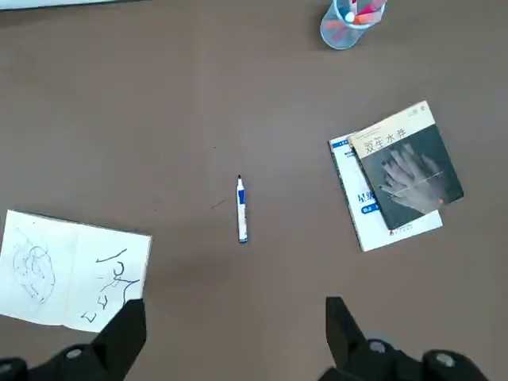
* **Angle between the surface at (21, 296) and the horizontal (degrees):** 4
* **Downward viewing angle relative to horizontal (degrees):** 87
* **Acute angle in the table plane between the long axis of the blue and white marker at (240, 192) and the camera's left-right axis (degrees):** 87
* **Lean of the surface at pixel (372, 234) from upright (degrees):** 88
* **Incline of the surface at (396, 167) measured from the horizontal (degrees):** 2
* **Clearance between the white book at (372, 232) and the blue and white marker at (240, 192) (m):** 0.187
